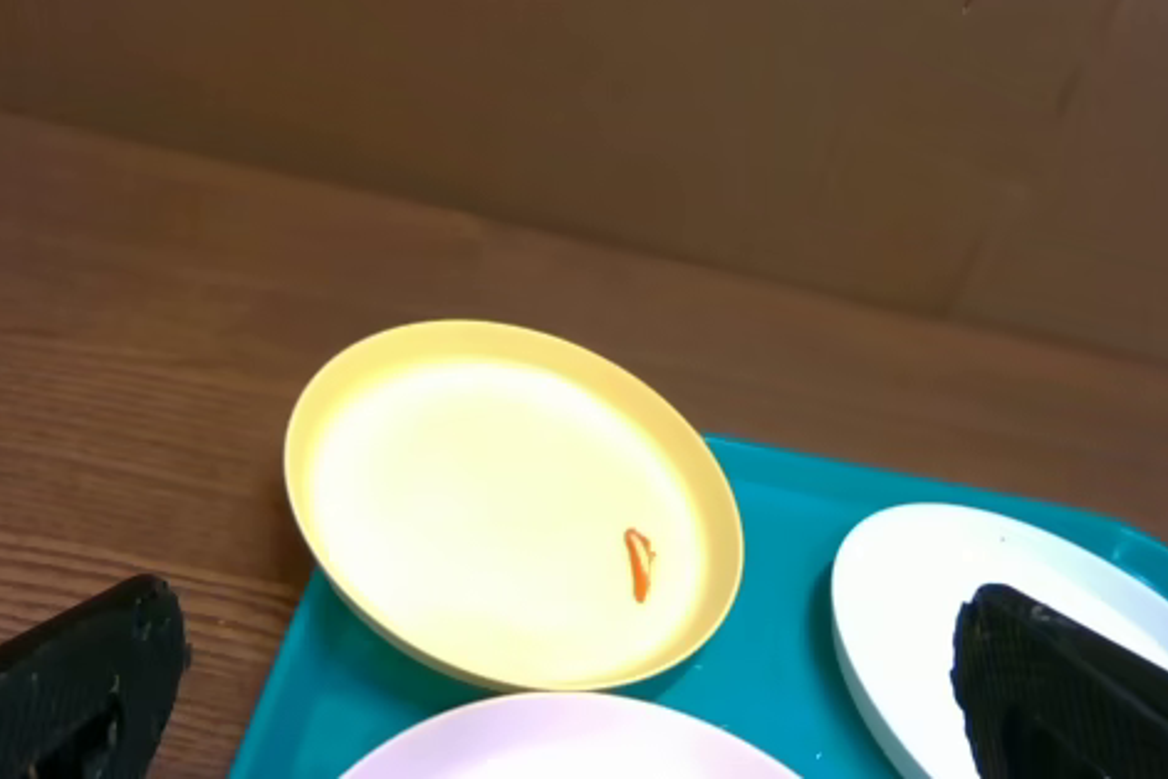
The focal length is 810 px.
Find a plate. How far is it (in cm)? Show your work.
Location: (513, 505)
Edges: (293, 505), (733, 505)
Size in pixels = 733 - 293 = 440 px
True size ≈ 17.7 cm
Distance = focal length * true size / size in pixels = 810 * 17.7 / 440 = 32.6 cm
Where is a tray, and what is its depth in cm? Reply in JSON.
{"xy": [350, 691], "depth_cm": 25.8}
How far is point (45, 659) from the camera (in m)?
0.072
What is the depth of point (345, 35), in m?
0.553
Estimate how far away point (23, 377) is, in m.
0.349
